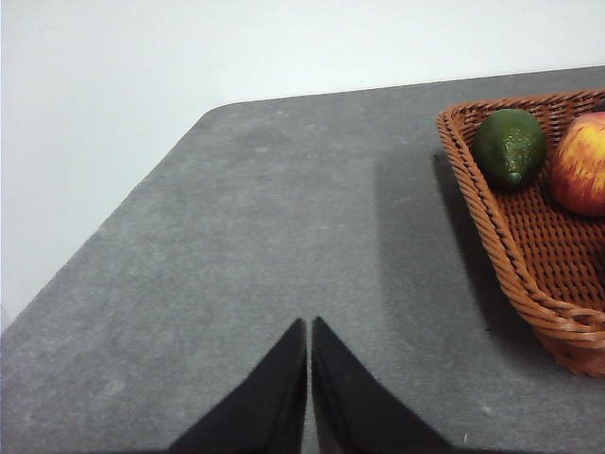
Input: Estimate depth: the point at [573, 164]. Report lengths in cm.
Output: approx. 29.7 centimetres
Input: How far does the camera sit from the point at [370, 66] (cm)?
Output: approx. 67.2 centimetres
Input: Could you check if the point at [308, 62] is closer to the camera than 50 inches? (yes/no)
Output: yes
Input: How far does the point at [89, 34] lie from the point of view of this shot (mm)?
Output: approx. 694 millimetres
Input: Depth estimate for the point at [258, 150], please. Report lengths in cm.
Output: approx. 54.0 centimetres
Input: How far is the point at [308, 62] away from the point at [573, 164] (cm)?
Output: approx. 47.4 centimetres
